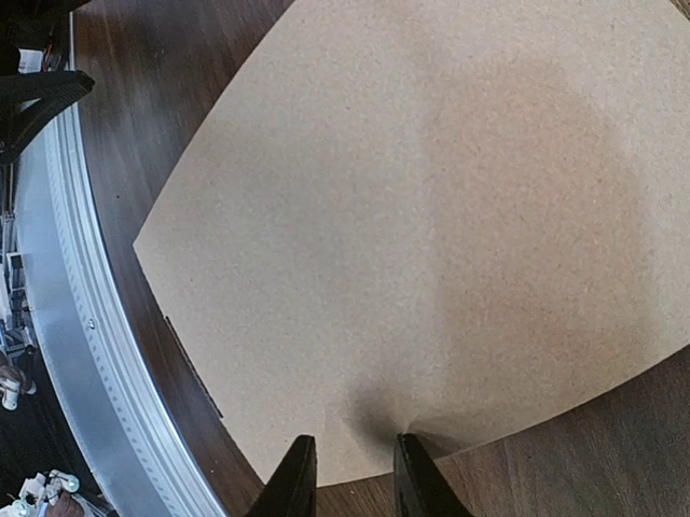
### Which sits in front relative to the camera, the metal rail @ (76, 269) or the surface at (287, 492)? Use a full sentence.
Depth-wise, of the metal rail @ (76, 269) and the surface at (287, 492), the nearer is the surface at (287, 492).

